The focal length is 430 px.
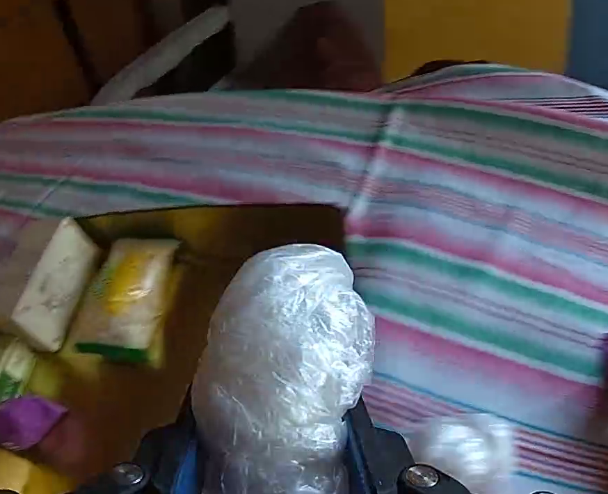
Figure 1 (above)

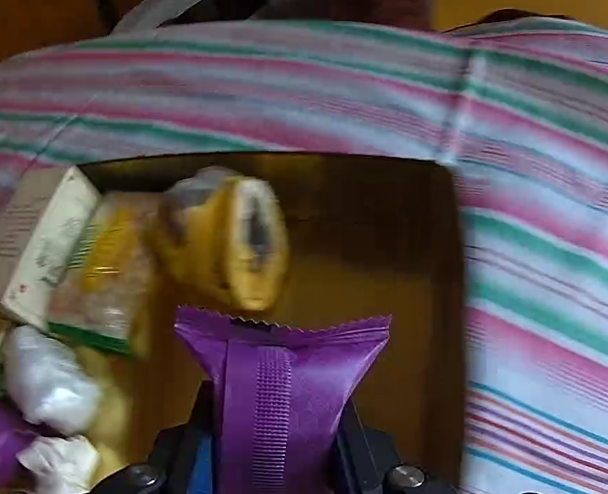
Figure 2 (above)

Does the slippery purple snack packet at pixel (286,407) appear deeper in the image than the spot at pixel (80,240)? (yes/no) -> no
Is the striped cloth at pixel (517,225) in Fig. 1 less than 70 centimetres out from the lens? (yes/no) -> yes
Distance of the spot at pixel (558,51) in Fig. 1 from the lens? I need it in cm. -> ~68.5 centimetres
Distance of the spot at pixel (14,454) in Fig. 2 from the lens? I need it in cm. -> ~16.1 centimetres
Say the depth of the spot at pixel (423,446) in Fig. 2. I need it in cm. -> ~17.6 centimetres
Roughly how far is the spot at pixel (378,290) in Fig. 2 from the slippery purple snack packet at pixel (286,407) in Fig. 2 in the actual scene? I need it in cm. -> ~13.9 centimetres
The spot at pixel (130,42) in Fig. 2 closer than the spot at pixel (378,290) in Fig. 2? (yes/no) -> no
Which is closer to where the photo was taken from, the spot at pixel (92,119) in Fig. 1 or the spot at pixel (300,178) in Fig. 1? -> the spot at pixel (300,178) in Fig. 1
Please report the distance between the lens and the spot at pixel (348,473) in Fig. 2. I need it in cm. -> ~8.2 centimetres
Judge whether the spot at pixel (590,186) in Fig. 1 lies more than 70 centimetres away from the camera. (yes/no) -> no
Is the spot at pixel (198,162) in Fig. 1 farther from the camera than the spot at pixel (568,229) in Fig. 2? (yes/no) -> yes
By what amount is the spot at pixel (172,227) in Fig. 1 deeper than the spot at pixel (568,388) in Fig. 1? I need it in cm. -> ~9.2 centimetres
